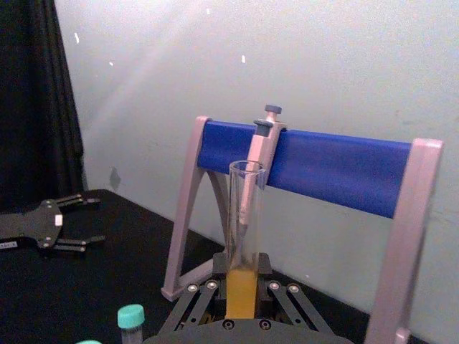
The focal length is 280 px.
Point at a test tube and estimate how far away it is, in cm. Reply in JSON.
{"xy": [247, 182], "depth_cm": 12.2}
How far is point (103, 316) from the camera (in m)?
0.40
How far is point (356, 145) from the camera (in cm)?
27.0
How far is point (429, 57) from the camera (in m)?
0.31
